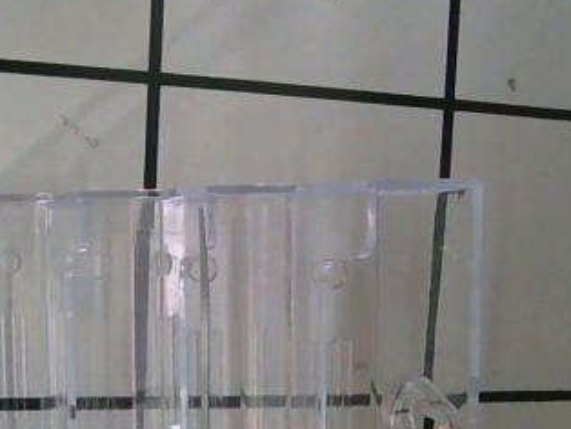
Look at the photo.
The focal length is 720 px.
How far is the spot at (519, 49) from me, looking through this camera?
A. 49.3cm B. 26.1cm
B
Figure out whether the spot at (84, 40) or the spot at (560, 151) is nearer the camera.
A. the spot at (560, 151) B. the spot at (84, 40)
B
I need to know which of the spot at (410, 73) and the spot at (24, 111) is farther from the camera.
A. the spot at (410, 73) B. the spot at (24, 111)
A
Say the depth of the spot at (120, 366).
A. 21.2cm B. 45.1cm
A
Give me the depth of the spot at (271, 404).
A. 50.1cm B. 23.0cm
B
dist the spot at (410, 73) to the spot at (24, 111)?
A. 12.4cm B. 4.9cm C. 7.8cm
A
